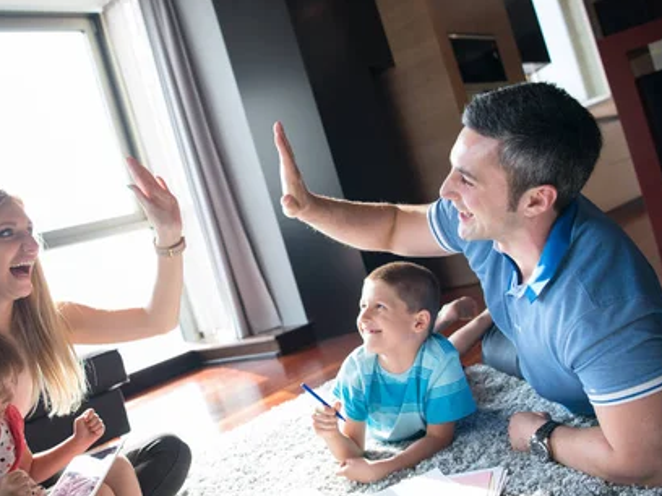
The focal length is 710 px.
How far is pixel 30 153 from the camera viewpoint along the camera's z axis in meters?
4.03

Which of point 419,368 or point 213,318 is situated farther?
point 213,318

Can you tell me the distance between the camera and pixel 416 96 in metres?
4.33

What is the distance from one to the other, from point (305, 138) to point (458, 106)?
0.99m

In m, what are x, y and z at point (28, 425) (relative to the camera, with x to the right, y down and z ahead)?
(-1.04, 0.61, 2.38)

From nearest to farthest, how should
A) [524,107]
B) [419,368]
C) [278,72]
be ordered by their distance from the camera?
[524,107], [419,368], [278,72]

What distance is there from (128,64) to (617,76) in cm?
275

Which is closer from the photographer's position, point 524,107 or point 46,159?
point 524,107

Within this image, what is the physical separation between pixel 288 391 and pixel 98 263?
6.45ft

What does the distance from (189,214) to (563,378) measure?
3068mm

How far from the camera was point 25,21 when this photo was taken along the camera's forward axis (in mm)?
4035

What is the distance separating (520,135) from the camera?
1.26 meters

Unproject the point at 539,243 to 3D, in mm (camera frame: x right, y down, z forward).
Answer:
(386, -7, 1328)

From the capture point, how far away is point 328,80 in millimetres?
3826

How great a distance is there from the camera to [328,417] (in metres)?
1.56

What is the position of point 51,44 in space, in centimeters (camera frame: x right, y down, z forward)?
(-169, -123, 422)

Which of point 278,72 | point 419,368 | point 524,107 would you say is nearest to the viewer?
point 524,107

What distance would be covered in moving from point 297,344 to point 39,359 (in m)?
2.36

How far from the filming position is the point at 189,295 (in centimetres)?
434

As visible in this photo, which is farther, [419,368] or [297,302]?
[297,302]

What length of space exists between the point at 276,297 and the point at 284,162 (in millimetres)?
2509

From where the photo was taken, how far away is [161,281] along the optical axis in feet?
5.42

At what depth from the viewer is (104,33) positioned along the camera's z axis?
14.4ft
